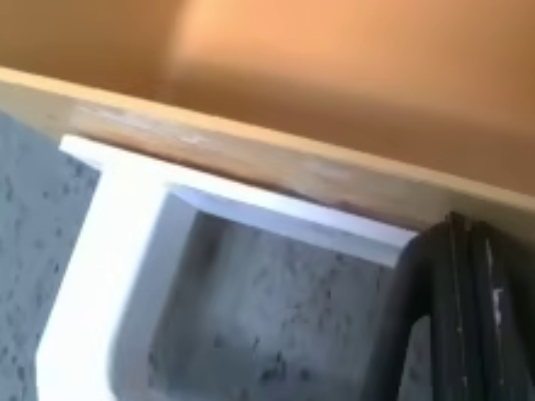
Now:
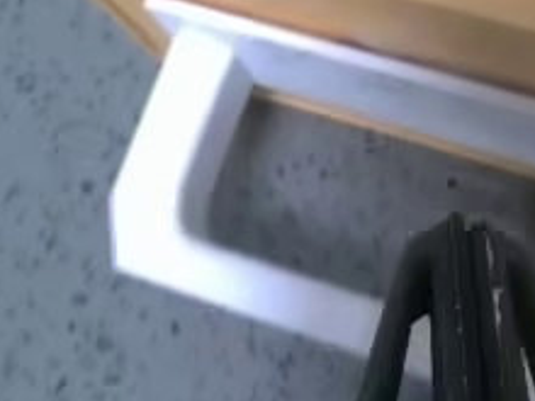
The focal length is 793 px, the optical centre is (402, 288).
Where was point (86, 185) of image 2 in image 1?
hidden
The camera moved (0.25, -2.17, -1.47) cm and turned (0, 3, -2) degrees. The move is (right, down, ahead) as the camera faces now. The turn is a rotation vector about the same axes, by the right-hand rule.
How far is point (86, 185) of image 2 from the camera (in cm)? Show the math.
Match in image 1: hidden, so can't triangulate
Estimated depth ~ 21.4 cm
